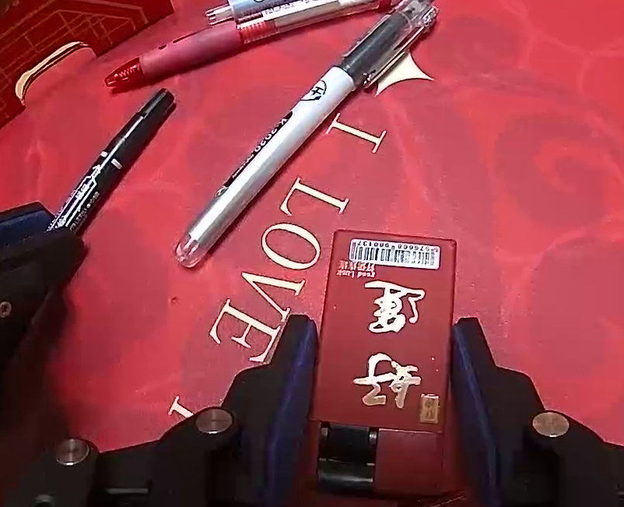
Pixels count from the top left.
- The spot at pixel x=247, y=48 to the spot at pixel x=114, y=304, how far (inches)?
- About 4.1 in
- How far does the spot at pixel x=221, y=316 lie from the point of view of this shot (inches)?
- About 5.4 in
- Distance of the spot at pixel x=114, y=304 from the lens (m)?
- About 0.141 m
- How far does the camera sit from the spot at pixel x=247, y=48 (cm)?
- About 16.9 cm
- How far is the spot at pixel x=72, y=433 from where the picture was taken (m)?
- About 0.129 m
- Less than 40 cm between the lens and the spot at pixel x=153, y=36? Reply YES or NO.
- YES
